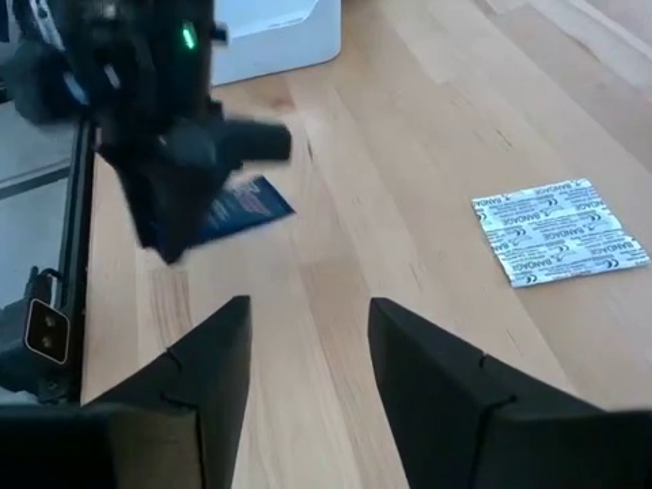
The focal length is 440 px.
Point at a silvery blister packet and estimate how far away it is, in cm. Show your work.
Position in the image: (557, 238)
Endpoints: (490, 245), (617, 220)
Span in pixels = √((617 - 490)² + (245 - 220)²) = 129 px
Actual span ≈ 9.1 cm
Depth = focal length × actual span / span in pixels = 440 × 9.1 / 129 = 31.0 cm
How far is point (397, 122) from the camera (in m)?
0.430
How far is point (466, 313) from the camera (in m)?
0.308
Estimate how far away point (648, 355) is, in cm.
26.8
